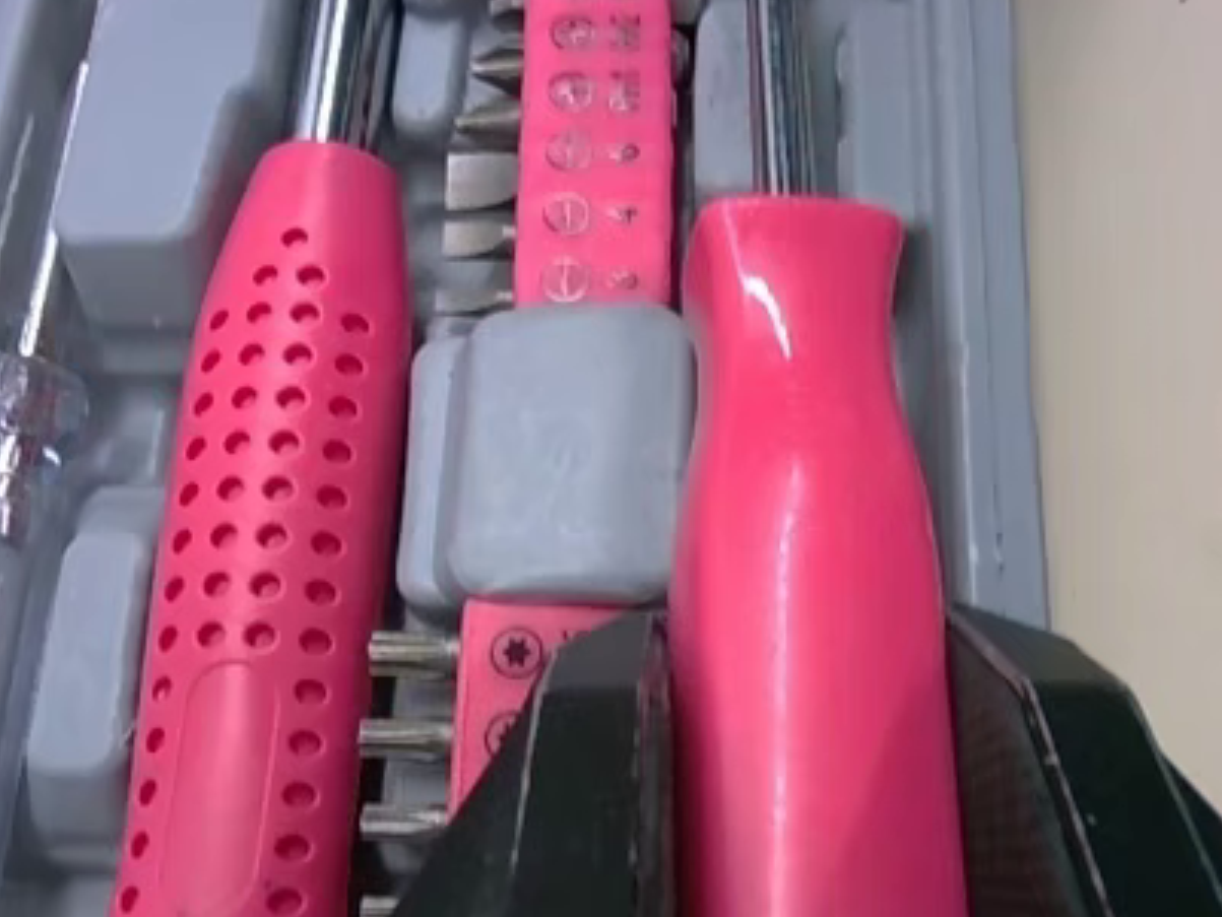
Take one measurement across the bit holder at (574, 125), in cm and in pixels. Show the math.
True size ≈ 1.6 cm
Edges: (520, 124), (675, 129)
Size in the image = √((675 - 520)² + (129 - 124)²) = 155 px
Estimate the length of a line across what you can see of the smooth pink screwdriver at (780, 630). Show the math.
True size ≈ 2.0 cm
Edges: (668, 632), (943, 629)
Size in the image = √((943 - 668)² + (632 - 629)²) = 275 px
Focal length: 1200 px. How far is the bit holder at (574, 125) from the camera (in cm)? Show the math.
Depth = focal length × true size / size in the image = 1200 × 1.6 / 155 = 12.4 cm
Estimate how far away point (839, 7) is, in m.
0.136
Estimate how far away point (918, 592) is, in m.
0.088
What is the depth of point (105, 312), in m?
0.120
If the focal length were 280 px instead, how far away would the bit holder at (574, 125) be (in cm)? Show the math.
Depth = focal length × true size / size in the image = 280 × 1.6 / 155 = 2.9 cm
